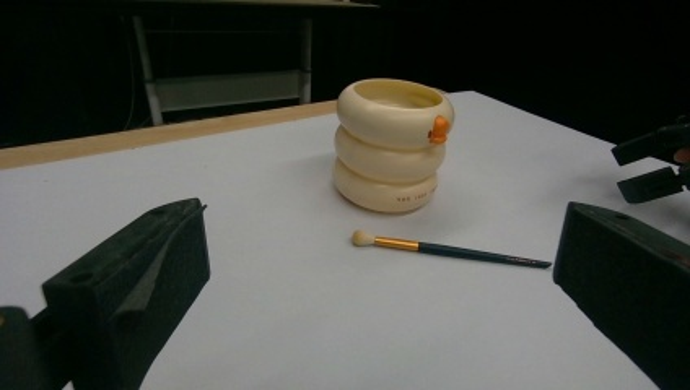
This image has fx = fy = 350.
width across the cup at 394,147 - 9.5 cm
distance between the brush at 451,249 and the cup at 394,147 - 9.5 cm
